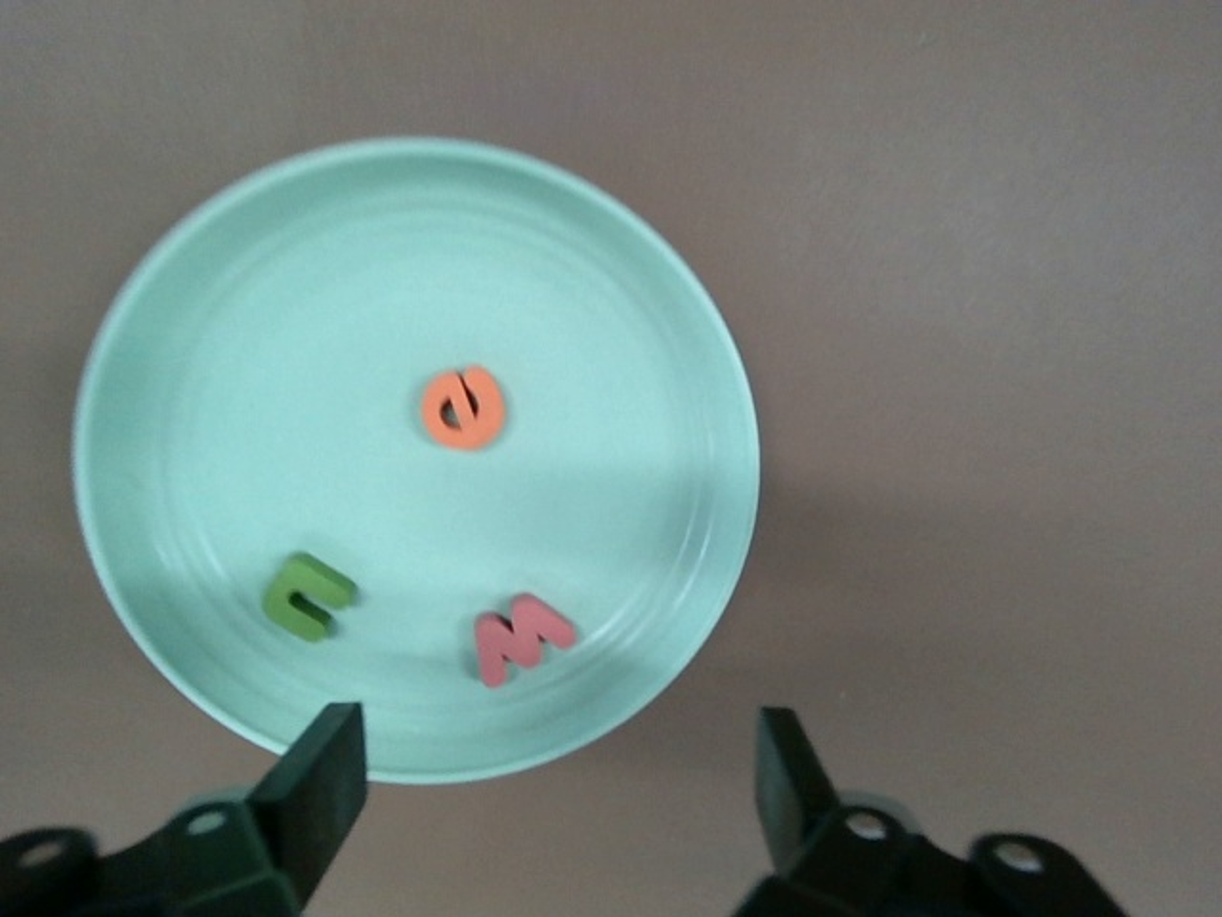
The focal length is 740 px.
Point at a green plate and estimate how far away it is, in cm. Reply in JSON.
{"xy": [264, 358], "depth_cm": 22.2}
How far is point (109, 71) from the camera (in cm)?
20.5
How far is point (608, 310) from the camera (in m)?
0.232
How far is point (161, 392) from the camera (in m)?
0.213
